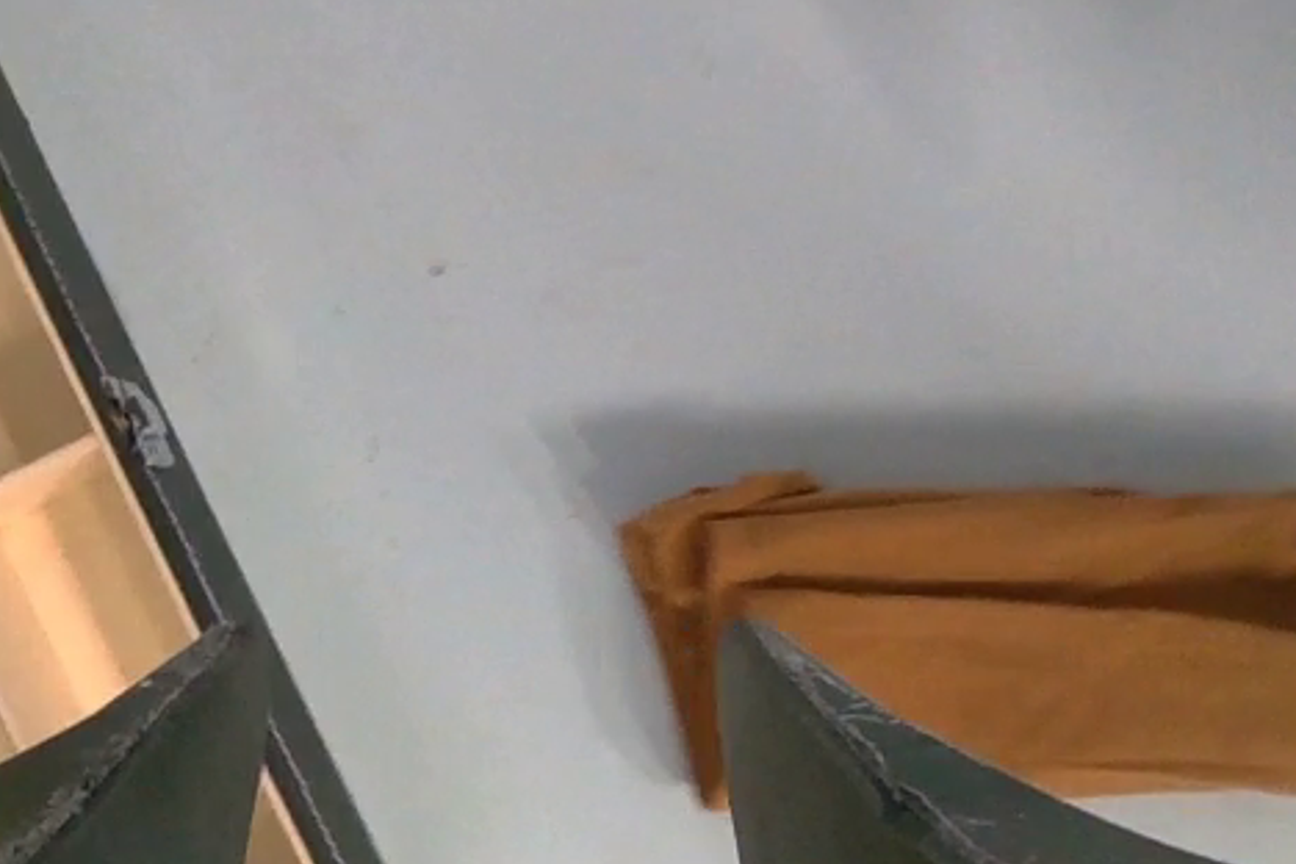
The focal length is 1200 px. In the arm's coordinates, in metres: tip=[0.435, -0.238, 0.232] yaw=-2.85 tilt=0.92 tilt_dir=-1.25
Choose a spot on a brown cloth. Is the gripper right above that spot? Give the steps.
Brown cloth: at (1081, 624)
Going straight down, the gripper lands at: (521, 600)
Gap right in the picture: about 0.157 m
Gap up in the picture: about -0.006 m
Picture right, in the arm's axes = (cos(yaw), sin(yaw)) = (cos(-2.85), sin(-2.85)) = (-0.958, -0.287)
Picture up, in the arm's axes = (-sin(yaw), cos(yaw)) = (0.287, -0.958)
Move = gap right * picture right + gap up * picture up = 0.157 * (-0.958, -0.287) + (-0.006) * (0.287, -0.958) = (-0.152, -0.039) m
Goal = tip + move = (0.435, -0.238) + (-0.152, -0.039) = (0.283, -0.277) m
Length of the move = sqrt((-0.152)^2 + (-0.039)^2) = 0.157 m
Lined up (within 0.02 m)? 0.157 >= 0.02, so no
